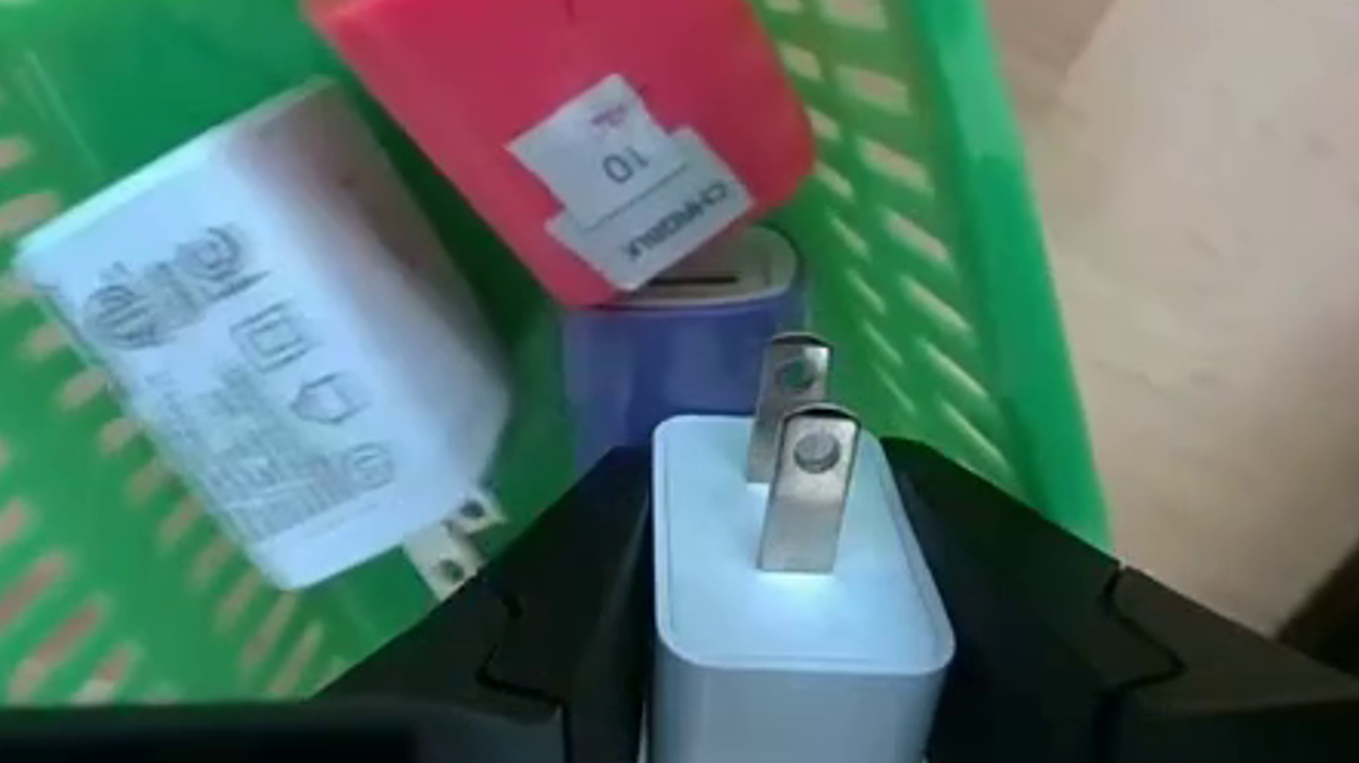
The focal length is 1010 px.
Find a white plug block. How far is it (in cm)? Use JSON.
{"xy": [788, 589], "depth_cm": 8.0}
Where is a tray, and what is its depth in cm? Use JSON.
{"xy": [951, 121], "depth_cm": 7.9}
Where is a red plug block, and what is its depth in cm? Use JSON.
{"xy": [561, 75], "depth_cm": 8.4}
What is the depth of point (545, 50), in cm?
8.3
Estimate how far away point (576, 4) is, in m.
0.081
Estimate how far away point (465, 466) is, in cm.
10.4
